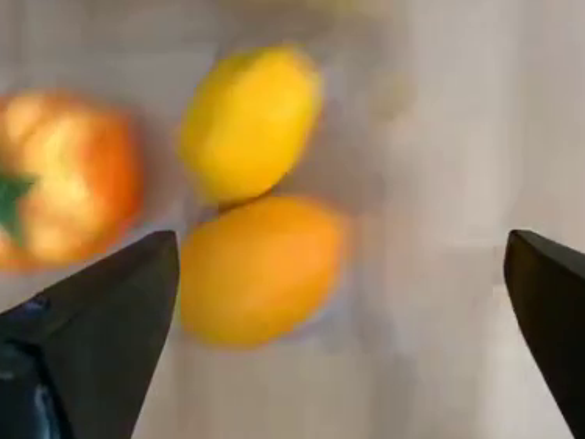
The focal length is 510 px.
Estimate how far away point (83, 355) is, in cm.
6.8
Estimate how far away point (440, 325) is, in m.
0.24
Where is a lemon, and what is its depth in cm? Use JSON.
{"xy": [248, 119], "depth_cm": 18.0}
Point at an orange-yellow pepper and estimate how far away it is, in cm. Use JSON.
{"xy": [33, 199], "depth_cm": 19.3}
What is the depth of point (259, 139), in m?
0.18
